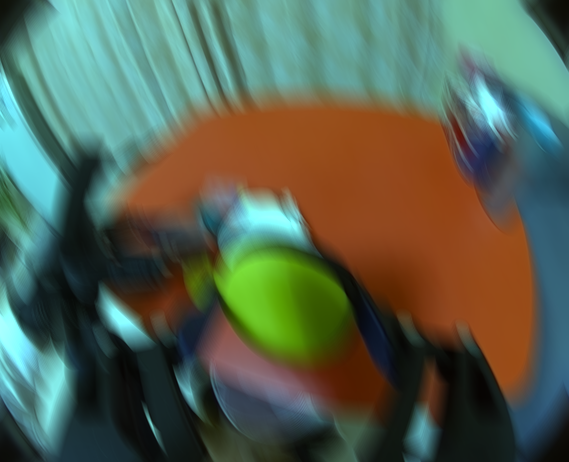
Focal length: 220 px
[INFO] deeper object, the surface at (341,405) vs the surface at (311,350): surface at (341,405)
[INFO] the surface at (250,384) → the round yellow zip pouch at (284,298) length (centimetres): 13
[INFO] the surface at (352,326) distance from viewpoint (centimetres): 9
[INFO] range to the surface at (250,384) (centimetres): 16
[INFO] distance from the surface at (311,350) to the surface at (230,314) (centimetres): 5
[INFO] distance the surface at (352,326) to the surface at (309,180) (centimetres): 22
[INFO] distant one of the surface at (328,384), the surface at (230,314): surface at (328,384)
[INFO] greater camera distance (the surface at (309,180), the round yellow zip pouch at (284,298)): surface at (309,180)
